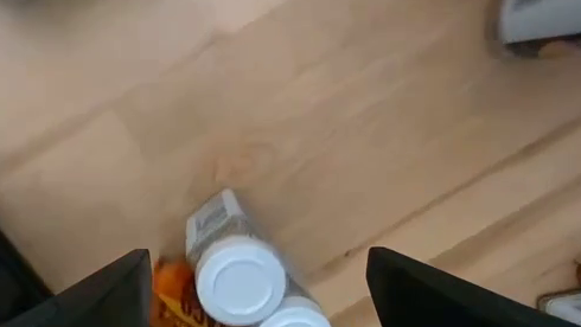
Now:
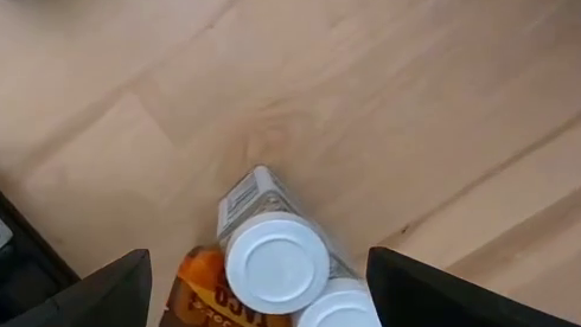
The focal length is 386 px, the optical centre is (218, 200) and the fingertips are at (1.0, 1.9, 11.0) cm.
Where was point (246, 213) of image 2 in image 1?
[215, 234]
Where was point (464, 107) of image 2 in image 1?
[406, 151]
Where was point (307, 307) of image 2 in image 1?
[264, 320]
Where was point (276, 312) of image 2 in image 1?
[237, 323]
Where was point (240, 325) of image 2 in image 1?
out of view
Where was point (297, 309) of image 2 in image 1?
[254, 322]
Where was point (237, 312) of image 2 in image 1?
[200, 322]
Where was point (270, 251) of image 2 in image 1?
[237, 270]
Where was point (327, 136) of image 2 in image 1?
[288, 167]
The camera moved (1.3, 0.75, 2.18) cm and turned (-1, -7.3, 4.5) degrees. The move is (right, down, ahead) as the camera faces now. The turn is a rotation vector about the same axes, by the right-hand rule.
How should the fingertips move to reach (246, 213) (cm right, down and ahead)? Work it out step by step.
In image 1: (215, 234)
Lens distortion: small
With the camera's turn undone = (215, 234) rotated by (1, 7.3, -4.5) degrees = (267, 226)
Shift in x = 267 - 246 = 21 px
Pixels from centre = 267 - 218 = 49 px
Depth = (focal length × move right - pixels from centre × move ahead) / shift = (386 × 1.3 - 49 × 2.18) / 21 = (501.8 - 106.82) / 21 = 394.98 / 21 = 18.8 cm
Right of the camera = (x - centre x) × depth / focal length = (246 - 218) × 18.8 / 386 = 1.4 cm
Down from the camera = (y - centre y) × depth / focal length = (213 - 200) × 18.8 / 386 = 0.6 cm
Offset = (right, down, depth) - fingertips = (1.4, 0.6, 18.8) - (1.0, 1.9, 11.0) = (0.4, -1.3, 7.8) cm
Between the fingers? no
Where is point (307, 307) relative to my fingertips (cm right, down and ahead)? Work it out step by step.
In image 1: (264, 320)
Lens distortion: small, but the parallax is too slight for a reliable depth
Estimated depth ≈ 17.3 cm
Right of the camera = (x - centre x) × depth / focal length = (307 - 218) × 17.3 / 386 = 4.0 cm
Down from the camera = (y - centre y) × depth / focal length = (307 - 200) × 17.3 / 386 = 4.8 cm
Offset = (right, down, depth) - fingertips = (4.0, 4.8, 17.3) - (1.0, 1.9, 11.0) = (3.0, 2.9, 6.3) cm
Between the fingers? no
